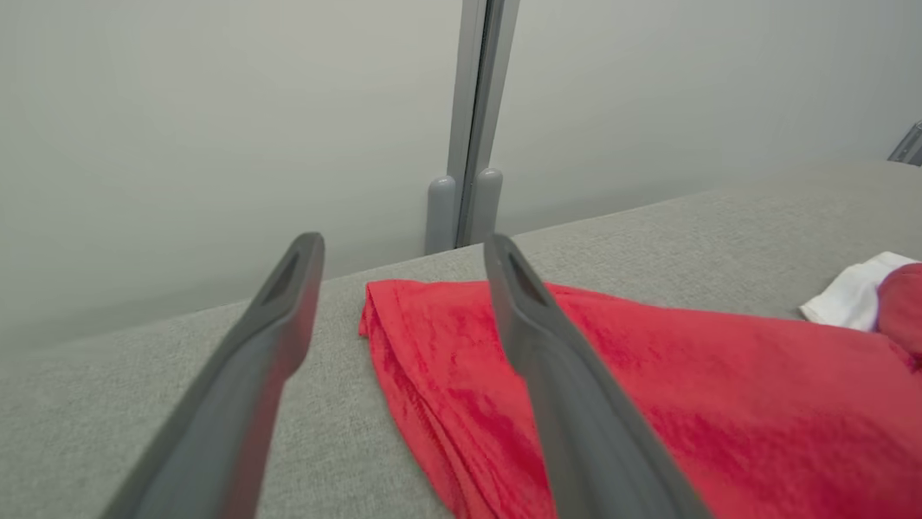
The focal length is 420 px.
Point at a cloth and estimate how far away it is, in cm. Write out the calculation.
Position in the image: (846, 306)
Endpoints: (844, 269), (878, 309)
Apparent size = √((878 - 844)² + (309 - 269)²) = 52 px
Real size ≈ 3.2 cm
Distance from the camera = focal length · real size / apparent size = 420 · 3.2 / 52 = 25.8 cm
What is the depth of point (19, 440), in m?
0.195
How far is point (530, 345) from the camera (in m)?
0.076
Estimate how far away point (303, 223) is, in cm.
54.2
